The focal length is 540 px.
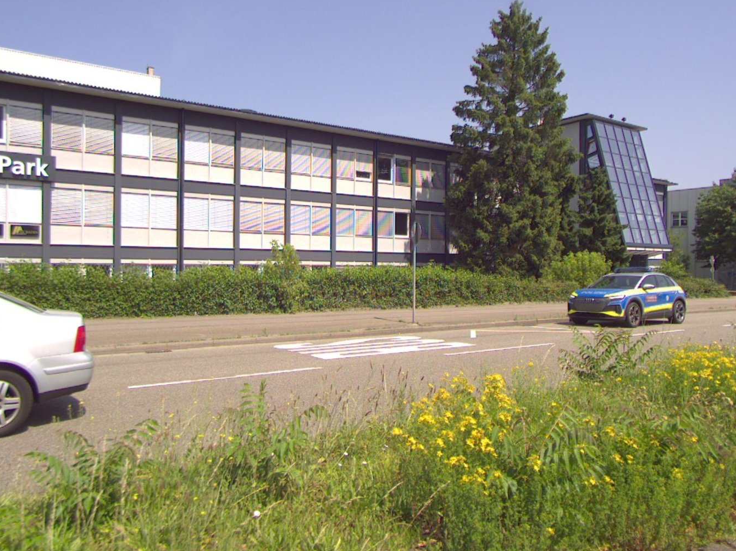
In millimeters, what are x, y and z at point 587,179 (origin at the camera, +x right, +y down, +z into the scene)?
(14402, -6097, 37094)

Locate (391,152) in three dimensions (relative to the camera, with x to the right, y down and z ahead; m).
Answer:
(1.51, -7.98, 36.73)

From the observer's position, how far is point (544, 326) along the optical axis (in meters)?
15.3

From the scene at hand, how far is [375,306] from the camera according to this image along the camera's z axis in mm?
19061

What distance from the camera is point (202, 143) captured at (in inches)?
1139

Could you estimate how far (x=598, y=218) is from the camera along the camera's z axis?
35.4m

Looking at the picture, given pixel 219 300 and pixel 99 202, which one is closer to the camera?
pixel 219 300

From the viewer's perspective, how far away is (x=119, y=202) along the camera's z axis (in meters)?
26.5

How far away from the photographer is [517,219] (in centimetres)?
3136

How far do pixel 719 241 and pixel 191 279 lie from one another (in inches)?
2587

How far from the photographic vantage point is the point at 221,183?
97.3 feet

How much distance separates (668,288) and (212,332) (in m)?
14.7

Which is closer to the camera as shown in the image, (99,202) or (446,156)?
(99,202)

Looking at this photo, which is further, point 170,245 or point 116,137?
point 170,245

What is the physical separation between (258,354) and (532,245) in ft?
83.7

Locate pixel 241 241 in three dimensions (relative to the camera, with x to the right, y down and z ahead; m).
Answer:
(-7.31, -1.90, 30.55)

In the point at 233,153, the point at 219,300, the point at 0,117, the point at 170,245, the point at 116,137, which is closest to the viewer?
the point at 219,300

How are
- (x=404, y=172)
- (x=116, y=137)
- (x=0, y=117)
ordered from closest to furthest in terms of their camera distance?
(x=0, y=117) < (x=116, y=137) < (x=404, y=172)

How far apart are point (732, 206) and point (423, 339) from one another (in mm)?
62417

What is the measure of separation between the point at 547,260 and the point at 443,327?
16.2 metres

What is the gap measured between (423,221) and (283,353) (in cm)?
3001

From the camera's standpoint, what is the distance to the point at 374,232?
36010 mm

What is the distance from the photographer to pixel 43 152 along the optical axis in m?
24.2
